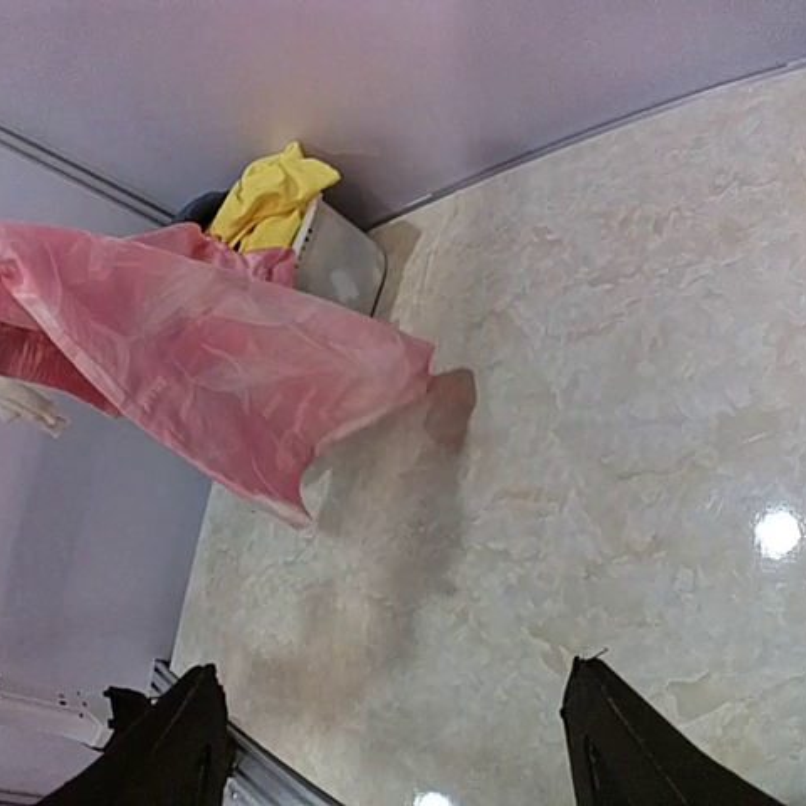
**Question:** Is the pink cloth at <242, 370> right of the gripper or left of it? Tell me briefly.
**Answer:** Easy: left.

**Question:** What's the distance to the pink cloth at <242, 370> from the camera position? Roughly is fine. Tell me briefly.
**Answer:** 36 centimetres or so.

